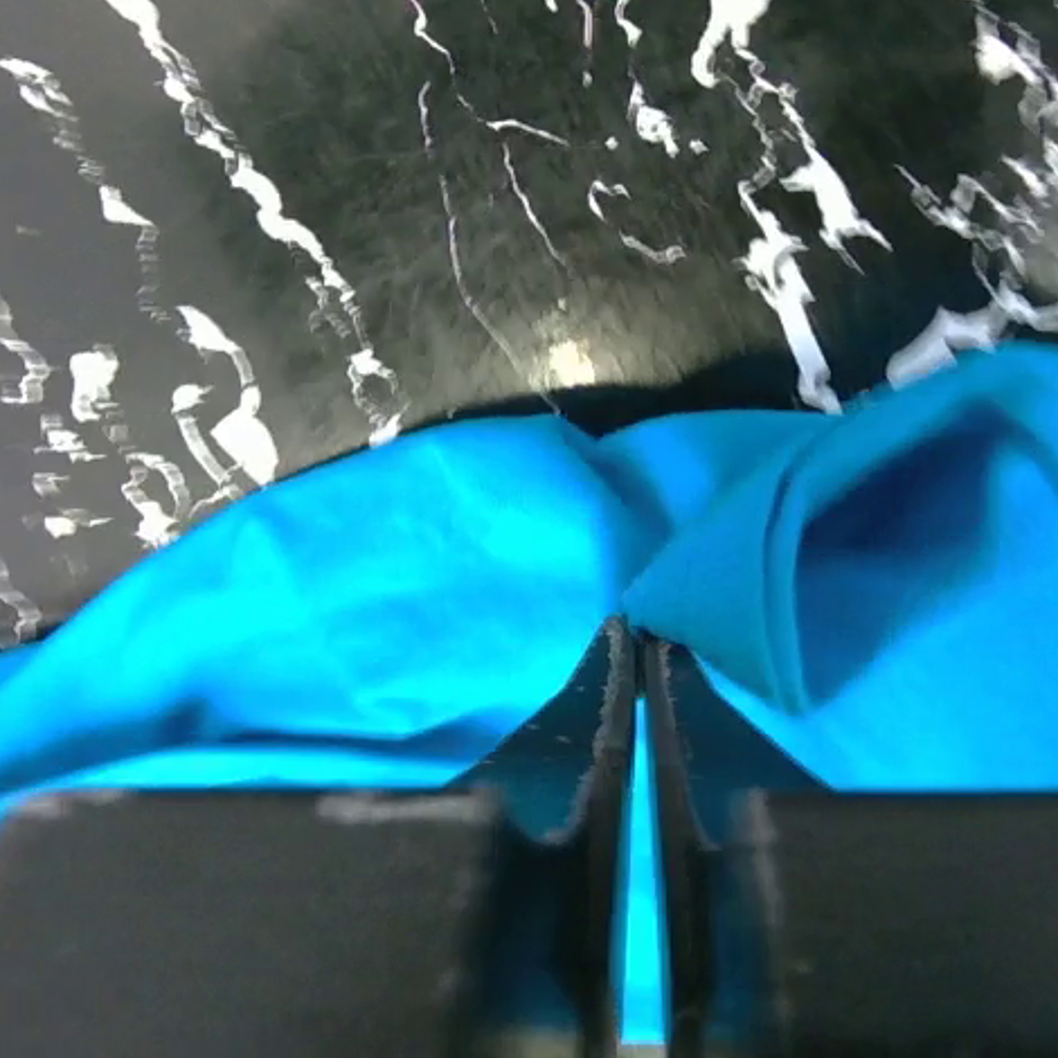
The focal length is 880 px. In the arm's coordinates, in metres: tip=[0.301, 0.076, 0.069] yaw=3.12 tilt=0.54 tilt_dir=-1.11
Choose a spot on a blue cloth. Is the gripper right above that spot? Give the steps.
Blue cloth: at (1023, 572)
Going straight down, the gripper lands at: (703, 528)
Gap right in the image ~ 0.068 m
Gap up in the image ~ -0.006 m
Image right, in the arm's axes = (cos(yaw), sin(yaw)) = (cos(3.12), sin(3.12)) = (-1.000, 0.022)
Image up, in the arm's axes = (-sin(yaw), cos(yaw)) = (-0.022, -1.000)
Move = gap right * image right + gap up * image up = 0.068 * (-1.000, 0.022) + (-0.006) * (-0.022, -1.000) = (-0.068, 0.007) m
Target = tip + move = (0.301, 0.076) + (-0.068, 0.007) = (0.233, 0.083) m
Distance to move = sqrt((-0.068)**2 + 0.007**2) = 0.068 m
Lined up (within 0.02 m)? 0.068 >= 0.02, so no
